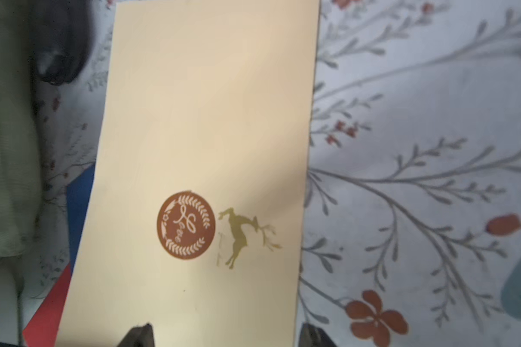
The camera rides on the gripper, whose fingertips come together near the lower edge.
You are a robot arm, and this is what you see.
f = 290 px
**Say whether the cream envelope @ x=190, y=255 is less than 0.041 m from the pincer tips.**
nope

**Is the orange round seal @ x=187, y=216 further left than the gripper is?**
yep

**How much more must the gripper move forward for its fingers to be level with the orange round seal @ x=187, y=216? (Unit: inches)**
approx. 2.4 in

